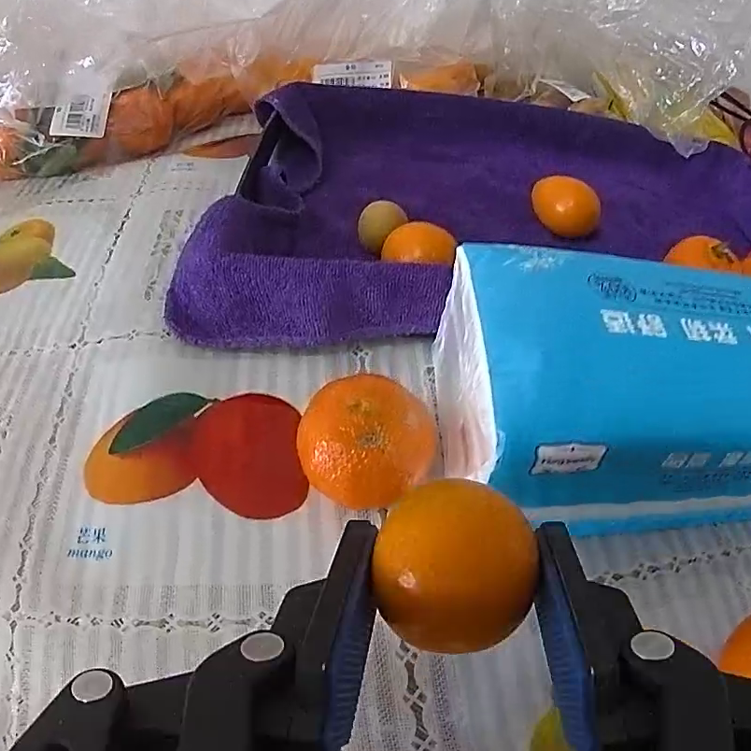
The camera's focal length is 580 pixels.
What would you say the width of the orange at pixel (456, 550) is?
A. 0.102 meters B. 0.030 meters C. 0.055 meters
B.
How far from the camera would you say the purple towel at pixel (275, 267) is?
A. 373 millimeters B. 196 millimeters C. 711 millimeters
B.
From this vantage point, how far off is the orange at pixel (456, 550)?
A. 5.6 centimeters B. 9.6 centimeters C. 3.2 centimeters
B.
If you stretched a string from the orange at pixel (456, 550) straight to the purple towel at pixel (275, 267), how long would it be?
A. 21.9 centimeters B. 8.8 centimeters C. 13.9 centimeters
C.
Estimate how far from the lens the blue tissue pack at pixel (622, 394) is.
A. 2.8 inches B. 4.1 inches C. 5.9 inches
C.
